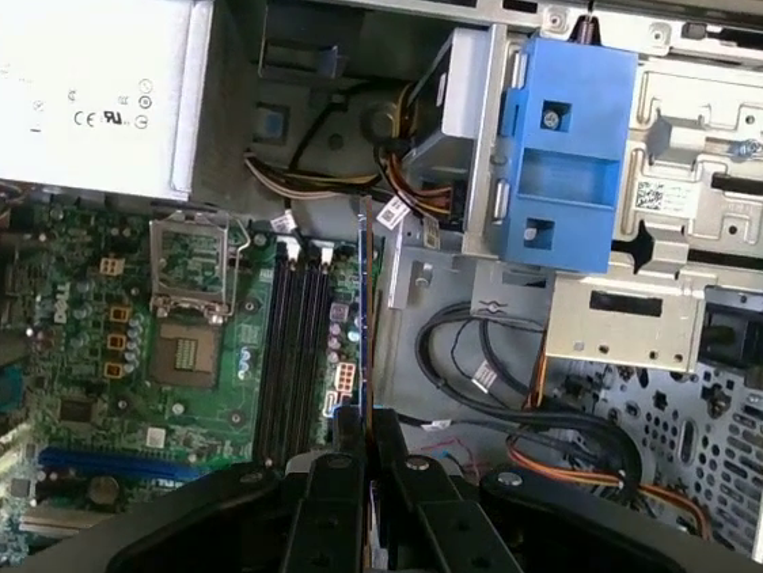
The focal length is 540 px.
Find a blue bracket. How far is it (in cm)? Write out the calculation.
Location: (560, 151)
Endpoints: (544, 265), (575, 43)
Apparent size = sqrt((575 - 544)^2 + (265 - 43)^2) = 224 px
Real size ≈ 8.1 cm
Depth = focal length * real size / apparent size = 540 * 8.1 / 224 = 19.5 cm
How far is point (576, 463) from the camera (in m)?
0.353
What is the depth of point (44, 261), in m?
0.344
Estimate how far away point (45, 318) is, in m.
0.346
